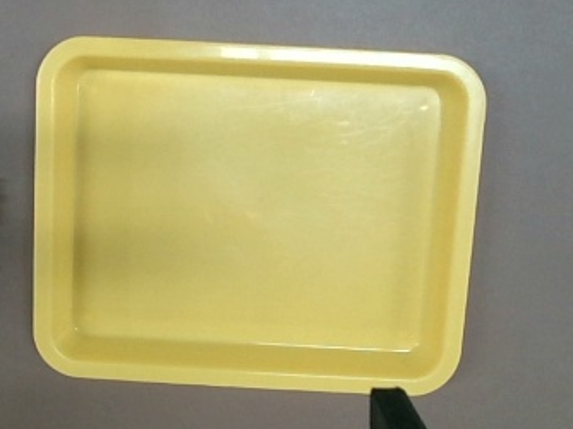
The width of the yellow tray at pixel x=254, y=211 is 33 centimeters.
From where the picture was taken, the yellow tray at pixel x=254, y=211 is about 53 centimeters away.
